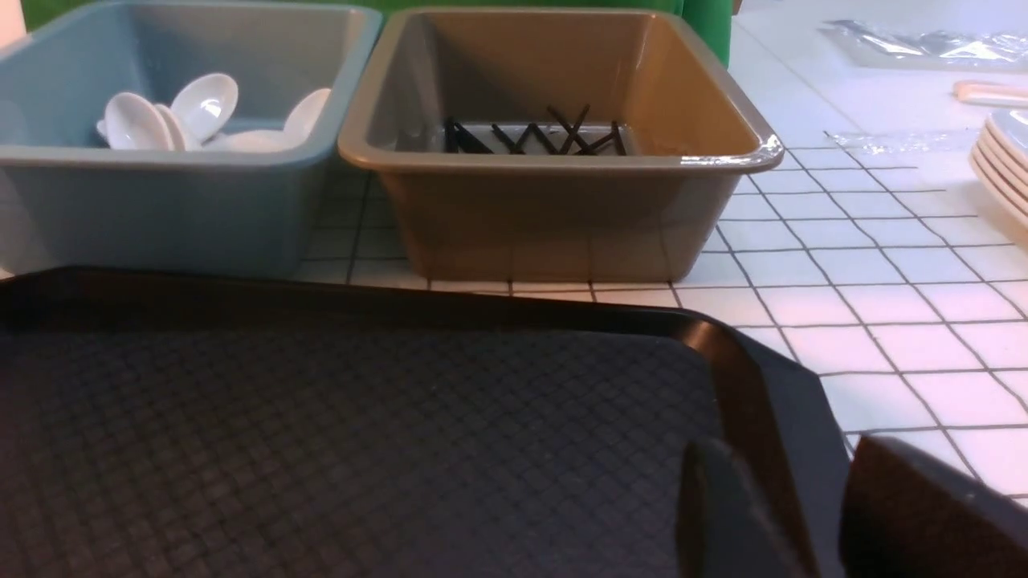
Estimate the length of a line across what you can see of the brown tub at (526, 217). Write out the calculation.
True size: about 23.0 cm
Edges: (338, 142), (781, 147)
Apparent size = sqrt((781 - 338)^2 + (147 - 142)^2) = 443 px
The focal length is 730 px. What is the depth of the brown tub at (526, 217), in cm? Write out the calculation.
Depth = focal length * true size / apparent size = 730 * 23.0 / 443 = 37.9 cm
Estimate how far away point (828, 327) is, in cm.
40.7
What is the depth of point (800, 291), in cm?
43.6
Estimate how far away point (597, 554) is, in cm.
27.5
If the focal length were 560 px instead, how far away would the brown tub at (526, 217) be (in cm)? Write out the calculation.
Depth = focal length * true size / apparent size = 560 * 23.0 / 443 = 29.1 cm
